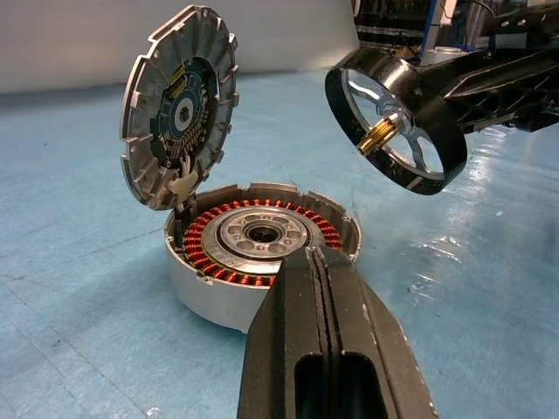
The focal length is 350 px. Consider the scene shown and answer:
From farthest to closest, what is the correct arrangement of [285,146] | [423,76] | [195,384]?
[285,146] > [423,76] > [195,384]

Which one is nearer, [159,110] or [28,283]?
[159,110]

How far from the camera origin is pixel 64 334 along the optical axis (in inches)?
5.61

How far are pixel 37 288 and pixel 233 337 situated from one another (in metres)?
0.101

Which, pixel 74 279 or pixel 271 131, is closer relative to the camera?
pixel 74 279

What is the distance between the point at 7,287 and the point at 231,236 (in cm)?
11.3

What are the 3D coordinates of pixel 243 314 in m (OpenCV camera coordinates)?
(-0.014, 0.039, 0.133)

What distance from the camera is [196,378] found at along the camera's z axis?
13.0 centimetres

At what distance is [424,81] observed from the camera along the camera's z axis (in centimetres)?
14.5

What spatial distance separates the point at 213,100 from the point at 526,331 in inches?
7.64

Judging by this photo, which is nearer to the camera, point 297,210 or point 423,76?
point 423,76

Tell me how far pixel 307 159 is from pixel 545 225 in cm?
20.6

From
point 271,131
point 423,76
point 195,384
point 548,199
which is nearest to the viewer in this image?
point 195,384

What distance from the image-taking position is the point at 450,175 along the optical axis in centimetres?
16.1

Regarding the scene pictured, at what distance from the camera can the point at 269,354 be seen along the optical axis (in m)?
0.062

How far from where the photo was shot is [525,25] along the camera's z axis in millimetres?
163

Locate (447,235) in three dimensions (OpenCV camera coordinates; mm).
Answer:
(116, 14, 234)

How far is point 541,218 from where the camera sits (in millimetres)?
264

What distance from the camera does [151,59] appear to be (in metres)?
0.114

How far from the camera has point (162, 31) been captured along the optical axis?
119 mm

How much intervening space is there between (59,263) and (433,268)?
0.210 m

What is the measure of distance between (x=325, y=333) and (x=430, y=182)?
151mm

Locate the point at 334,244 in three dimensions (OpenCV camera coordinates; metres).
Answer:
(0.027, 0.014, 0.166)
